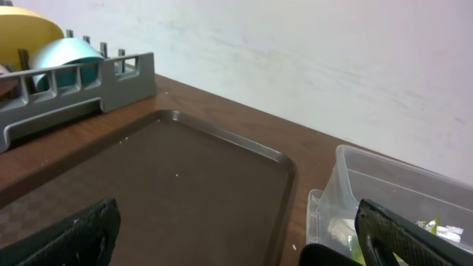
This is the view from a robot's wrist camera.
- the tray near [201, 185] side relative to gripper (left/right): left
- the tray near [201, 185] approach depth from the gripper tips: 21.1 cm
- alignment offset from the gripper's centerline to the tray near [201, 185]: left 4.9 cm / down 14.3 cm
